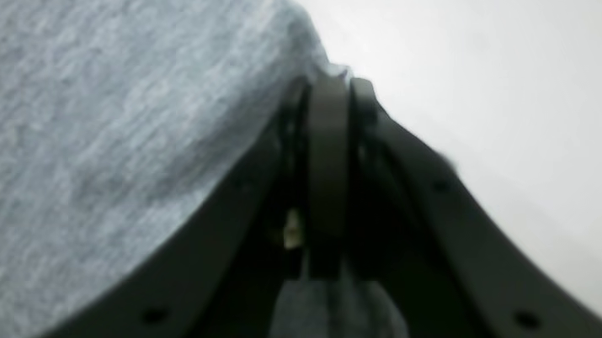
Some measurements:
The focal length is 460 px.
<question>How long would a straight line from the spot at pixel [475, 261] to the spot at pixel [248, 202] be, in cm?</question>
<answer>About 4cm.</answer>
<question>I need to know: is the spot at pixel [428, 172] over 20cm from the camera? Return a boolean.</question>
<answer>False</answer>
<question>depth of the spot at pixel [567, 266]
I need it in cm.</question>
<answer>About 11cm.</answer>
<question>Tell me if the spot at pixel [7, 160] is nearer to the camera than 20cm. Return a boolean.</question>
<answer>True</answer>
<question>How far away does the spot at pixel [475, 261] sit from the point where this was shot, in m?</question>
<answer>About 0.06m.</answer>
